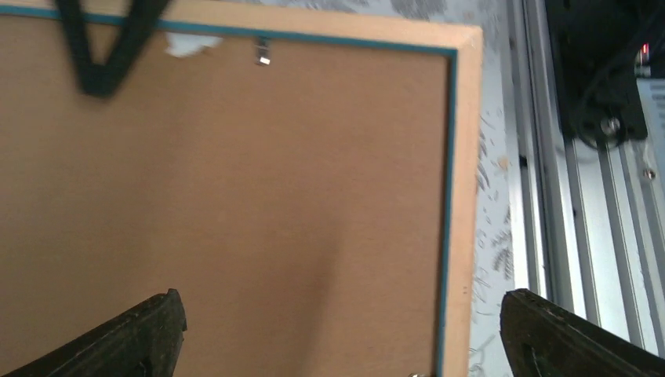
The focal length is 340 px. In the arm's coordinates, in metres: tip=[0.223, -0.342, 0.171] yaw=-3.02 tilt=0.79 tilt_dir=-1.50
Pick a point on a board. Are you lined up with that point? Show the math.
Board: pixel (255, 186)
Spot straight below the gripper: (333, 312)
Gap right in the image ≈ -0.042 m
Gap up in the image ≈ 0.065 m
Image right, in the arm's axes = (cos(yaw), sin(yaw)) = (cos(-3.02), sin(-3.02)) = (-0.993, -0.121)
Image up, in the arm's axes = (-sin(yaw), cos(yaw)) = (0.121, -0.993)
Move = gap right * image right + gap up * image up = -0.042 * (-0.993, -0.121) + 0.065 * (0.121, -0.993) = (0.050, -0.059) m
Goal = tip + move = (0.223, -0.342) + (0.050, -0.059) = (0.273, -0.401) m
Length of the move = sqrt(0.050^2 + (-0.059)^2) = 0.077 m
Lined up (within 0.02 m)? 0.077 >= 0.02, so no
